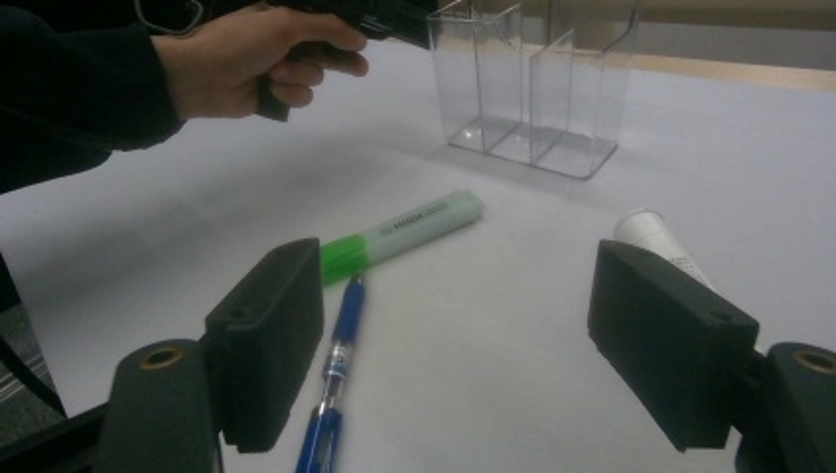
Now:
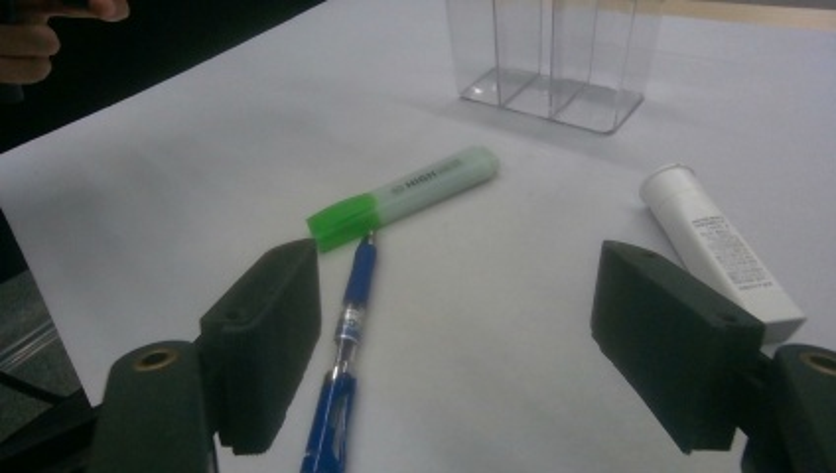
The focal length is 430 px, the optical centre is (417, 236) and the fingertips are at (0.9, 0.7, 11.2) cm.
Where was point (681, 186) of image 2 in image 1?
[650, 229]
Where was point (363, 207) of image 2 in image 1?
[353, 248]
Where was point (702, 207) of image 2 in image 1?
[670, 249]
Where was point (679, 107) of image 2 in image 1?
[650, 154]
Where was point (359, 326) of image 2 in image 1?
[346, 362]
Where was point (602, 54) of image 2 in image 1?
[577, 104]
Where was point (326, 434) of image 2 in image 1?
[312, 467]
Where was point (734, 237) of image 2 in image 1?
[698, 277]
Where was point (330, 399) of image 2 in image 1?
[316, 434]
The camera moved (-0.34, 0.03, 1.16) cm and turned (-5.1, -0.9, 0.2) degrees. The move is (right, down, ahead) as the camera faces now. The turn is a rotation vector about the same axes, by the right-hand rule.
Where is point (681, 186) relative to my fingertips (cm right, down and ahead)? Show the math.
Match in image 1: (650, 229)
Lens distortion: small
Corrected for the turn = (650, 229) rotated by (5.1, 0.9, -0.2) degrees = (660, 189)
Parallax in x = 660 - 681 = -21 px
Pixels from centre = 660 - 417 = 243 px
Depth = (focal length * move right - pixels from centre * move ahead) / parallax = (430 * (-0.34) - 243 * 1.16) / (-21) = (-146.2 - 281.88) / (-21) = -428.08 / (-21) = 20.4 cm
Right of the camera = (x - centre x) * depth / focal length = (681 - 417) * 20.4 / 430 = 12.5 cm
Down from the camera = (y - centre y) * depth / focal length = (186 - 236) * 20.4 / 430 = -2.4 cm
From the fingertips = (right, down, depth) - fingertips = (12.5, -2.4, 20.4) - (0.9, 0.7, 11.2) = (11.6, -3.1, 9.2) cm
Between the fingers? no
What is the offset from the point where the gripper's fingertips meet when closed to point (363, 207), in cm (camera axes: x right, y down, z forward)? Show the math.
Match in image 1: (353, 248)
Lens distortion: small
Corrected for the turn = (353, 248) rotated by (5.1, 0.9, -0.2) degrees = (360, 210)
Parallax in x = 360 - 363 = -3 px, too small to triangulate
Depth by eye: about 24.7 cm
Right of the camera = (x - centre x) * depth / focal length = (363 - 417) * 24.7 / 430 = -3.1 cm
Down from the camera = (y - centre y) * depth / focal length = (207 - 236) * 24.7 / 430 = -1.7 cm
From the fingertips = (right, down, depth) - fingertips = (-3.1, -1.7, 24.7) - (0.9, 0.7, 11.2) = (-4.0, -2.4, 13.5) cm
Between the fingers? no
